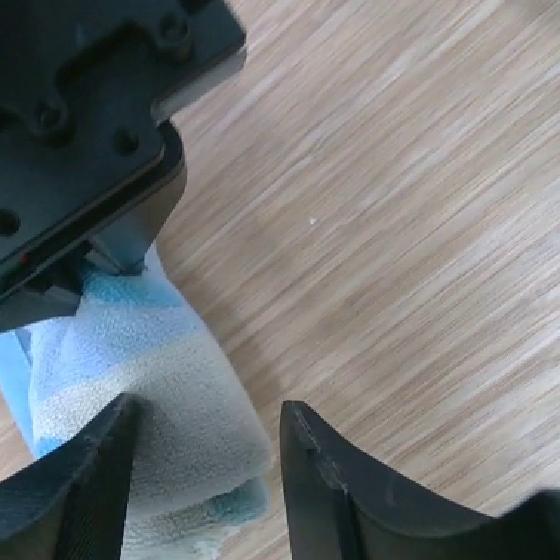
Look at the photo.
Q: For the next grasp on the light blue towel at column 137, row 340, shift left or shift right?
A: Left
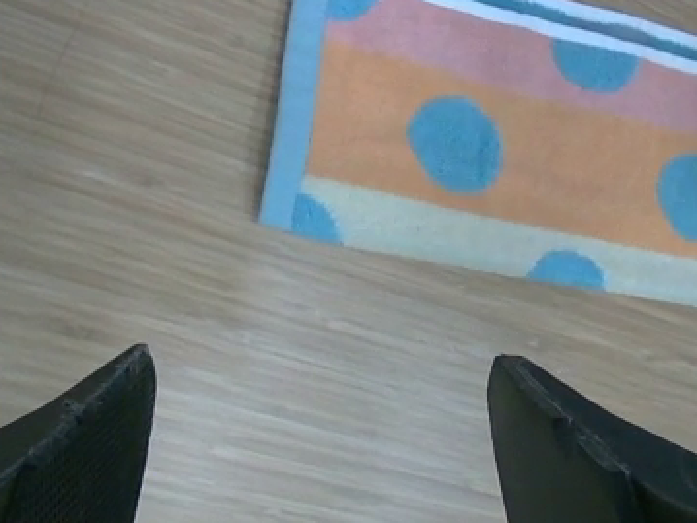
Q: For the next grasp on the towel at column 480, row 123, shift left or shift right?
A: Right
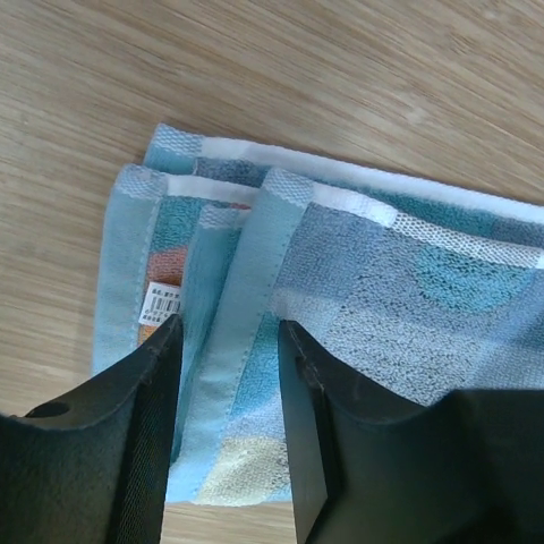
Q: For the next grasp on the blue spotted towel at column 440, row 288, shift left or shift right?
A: Right
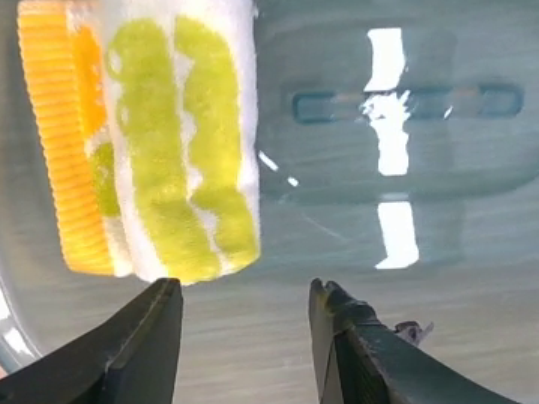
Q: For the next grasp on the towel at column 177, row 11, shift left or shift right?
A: Left
